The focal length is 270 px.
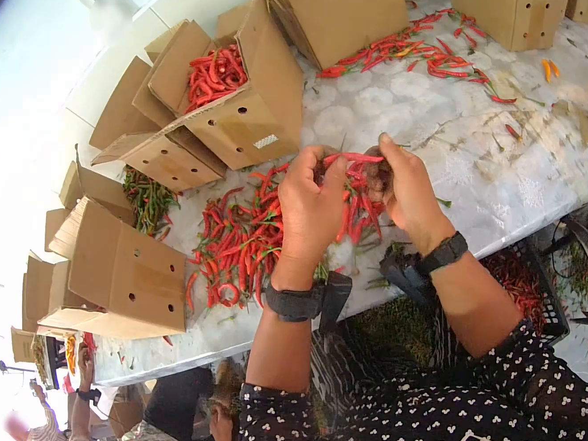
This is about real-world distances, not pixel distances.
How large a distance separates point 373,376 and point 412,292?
26.4 cm

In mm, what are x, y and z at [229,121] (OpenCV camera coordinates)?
(-106, -157, 405)

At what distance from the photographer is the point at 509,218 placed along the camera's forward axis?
289 mm

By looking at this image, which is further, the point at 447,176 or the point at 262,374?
the point at 447,176

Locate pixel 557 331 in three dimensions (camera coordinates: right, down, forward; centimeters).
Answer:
(78.9, 33.1, 48.1)

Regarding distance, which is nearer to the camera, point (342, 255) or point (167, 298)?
point (342, 255)

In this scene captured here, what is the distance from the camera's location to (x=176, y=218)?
574 millimetres

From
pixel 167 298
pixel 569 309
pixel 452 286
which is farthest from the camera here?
pixel 569 309

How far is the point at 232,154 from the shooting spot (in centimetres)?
48.9

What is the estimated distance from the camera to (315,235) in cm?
26.3

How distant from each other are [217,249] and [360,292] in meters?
0.263

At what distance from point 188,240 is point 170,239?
0.216 ft

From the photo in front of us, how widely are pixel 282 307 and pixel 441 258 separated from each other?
185 millimetres

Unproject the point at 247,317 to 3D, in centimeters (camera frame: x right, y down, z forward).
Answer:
(-7.7, 15.1, 41.1)

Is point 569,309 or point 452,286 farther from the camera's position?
point 569,309

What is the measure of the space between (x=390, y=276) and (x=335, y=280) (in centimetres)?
6.9

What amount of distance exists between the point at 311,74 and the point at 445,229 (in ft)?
1.565

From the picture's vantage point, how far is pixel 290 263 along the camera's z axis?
0.892 feet

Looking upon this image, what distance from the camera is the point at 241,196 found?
503 mm

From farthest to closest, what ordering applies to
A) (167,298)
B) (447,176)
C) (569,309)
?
(569,309) → (167,298) → (447,176)

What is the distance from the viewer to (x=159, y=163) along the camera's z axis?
1.567 feet

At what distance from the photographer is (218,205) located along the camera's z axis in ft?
1.664

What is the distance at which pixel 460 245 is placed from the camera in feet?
0.870
